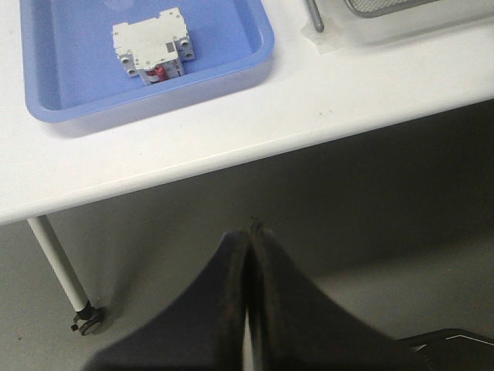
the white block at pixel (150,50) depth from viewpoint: 381mm
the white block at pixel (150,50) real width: 74mm
